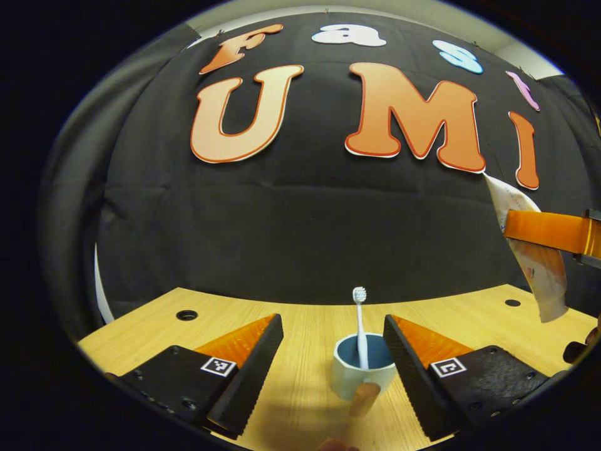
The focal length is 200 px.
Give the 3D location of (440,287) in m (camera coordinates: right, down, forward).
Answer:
(0.391, 0.204, 0.442)

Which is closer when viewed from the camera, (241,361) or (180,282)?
(241,361)

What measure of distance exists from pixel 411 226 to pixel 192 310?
23.65 inches

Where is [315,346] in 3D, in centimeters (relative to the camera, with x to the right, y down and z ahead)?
(1.9, 25.7, 31.3)

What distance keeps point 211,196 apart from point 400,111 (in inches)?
20.72

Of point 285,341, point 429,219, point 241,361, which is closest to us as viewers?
point 241,361

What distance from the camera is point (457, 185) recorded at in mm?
393

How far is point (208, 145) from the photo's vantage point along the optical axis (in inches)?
17.89

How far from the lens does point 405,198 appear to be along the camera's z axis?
1.366ft

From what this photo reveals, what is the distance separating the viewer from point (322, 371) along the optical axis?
238mm

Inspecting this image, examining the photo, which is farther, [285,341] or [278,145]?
[278,145]

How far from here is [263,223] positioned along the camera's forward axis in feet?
1.528

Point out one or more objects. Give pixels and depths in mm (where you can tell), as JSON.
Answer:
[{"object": "white toothbrush", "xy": [360, 326]}, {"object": "white toothpaste tube", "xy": [534, 263]}, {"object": "wooden desktop", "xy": [305, 388]}, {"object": "pale cup", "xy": [362, 374], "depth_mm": 150}]

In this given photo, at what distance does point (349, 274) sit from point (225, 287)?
345 millimetres

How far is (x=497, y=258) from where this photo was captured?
0.407 meters

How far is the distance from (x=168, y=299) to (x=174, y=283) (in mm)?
75

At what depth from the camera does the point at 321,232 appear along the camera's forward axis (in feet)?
1.485

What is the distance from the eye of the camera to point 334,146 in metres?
0.413
